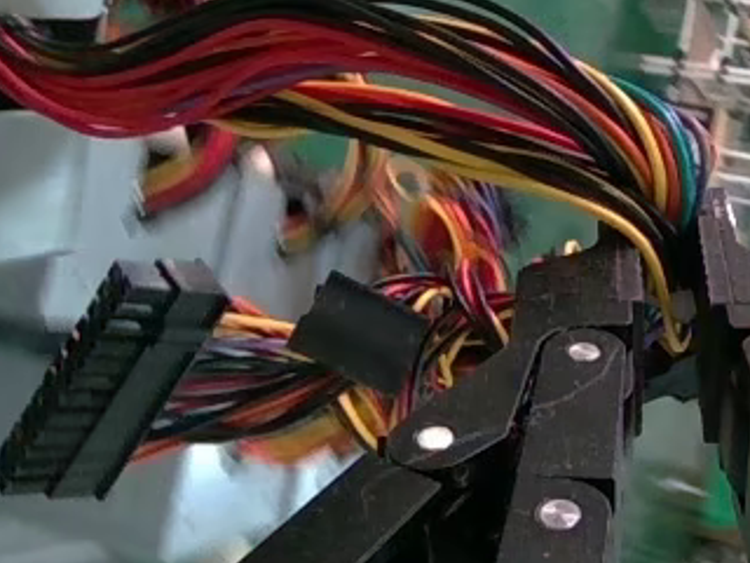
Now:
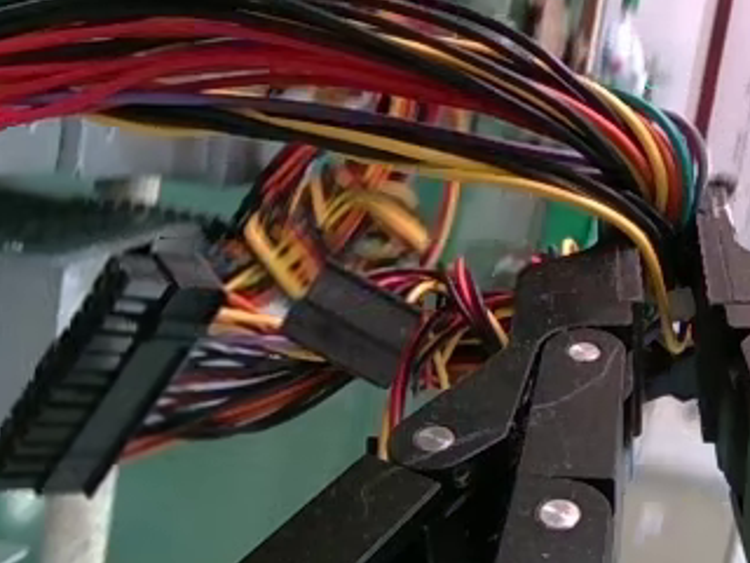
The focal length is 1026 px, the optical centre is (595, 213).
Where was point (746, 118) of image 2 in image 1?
out of view
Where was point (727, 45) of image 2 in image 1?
out of view
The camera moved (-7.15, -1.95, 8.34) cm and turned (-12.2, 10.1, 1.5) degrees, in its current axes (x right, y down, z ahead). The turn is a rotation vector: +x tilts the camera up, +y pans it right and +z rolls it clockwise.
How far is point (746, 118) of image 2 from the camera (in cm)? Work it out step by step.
Same point in image 1: out of view, so can't triangulate
Depth by eye ≈ 905.6 cm
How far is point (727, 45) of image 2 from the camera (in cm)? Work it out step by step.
Same point in image 1: out of view, so can't triangulate
Depth by eye ≈ 897.5 cm
